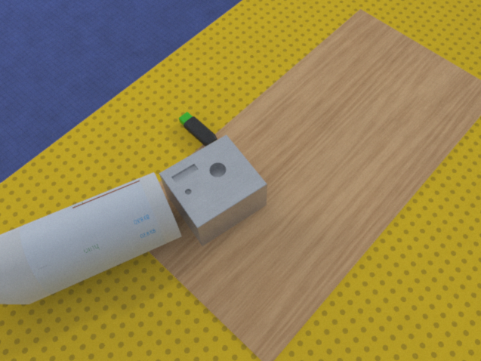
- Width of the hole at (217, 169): 1.6 cm
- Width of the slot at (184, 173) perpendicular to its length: 0.8 cm
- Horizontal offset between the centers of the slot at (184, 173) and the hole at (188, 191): 2.1 cm
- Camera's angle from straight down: 29 degrees
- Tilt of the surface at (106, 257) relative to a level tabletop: 69 degrees
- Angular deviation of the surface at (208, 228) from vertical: 0 degrees
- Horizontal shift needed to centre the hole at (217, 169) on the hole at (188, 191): 3.6 cm
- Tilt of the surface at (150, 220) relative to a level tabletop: 41 degrees
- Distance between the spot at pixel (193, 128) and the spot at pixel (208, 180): 9.5 cm
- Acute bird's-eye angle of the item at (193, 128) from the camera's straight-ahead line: 41 degrees
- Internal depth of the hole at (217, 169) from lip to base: 1.1 cm
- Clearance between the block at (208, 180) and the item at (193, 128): 2.2 cm
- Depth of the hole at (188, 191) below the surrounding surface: 0.4 cm
